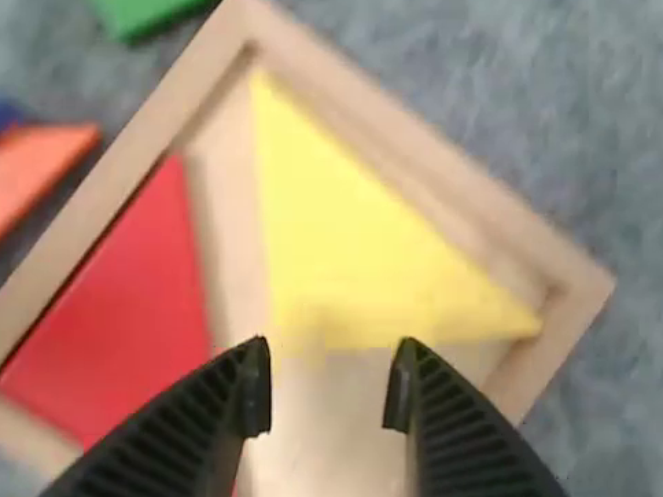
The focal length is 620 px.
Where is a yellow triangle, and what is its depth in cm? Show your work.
Pixel: (365, 276)
Edges: (277, 337), (399, 199)
Apparent size = √((399 - 277)² + (337 - 199)²) = 184 px
Actual size ≈ 4.9 cm
Depth = focal length × actual size / apparent size = 620 × 4.9 / 184 = 16.5 cm
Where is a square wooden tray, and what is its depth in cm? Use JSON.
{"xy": [320, 486], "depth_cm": 16.7}
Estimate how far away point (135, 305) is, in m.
0.158
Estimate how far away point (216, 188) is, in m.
0.162
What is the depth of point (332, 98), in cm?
16.1
